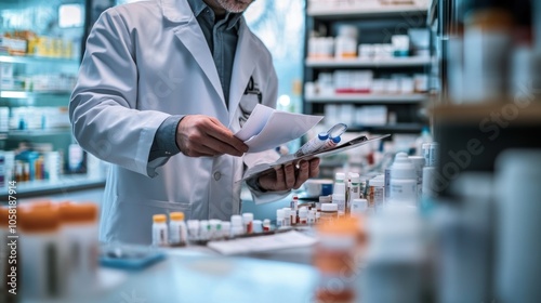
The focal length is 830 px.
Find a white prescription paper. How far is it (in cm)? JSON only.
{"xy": [263, 242], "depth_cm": 139.2}
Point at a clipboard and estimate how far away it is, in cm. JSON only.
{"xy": [308, 156], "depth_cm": 164.7}
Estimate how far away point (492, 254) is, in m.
1.06
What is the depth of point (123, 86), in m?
1.79
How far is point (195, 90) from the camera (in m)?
1.87
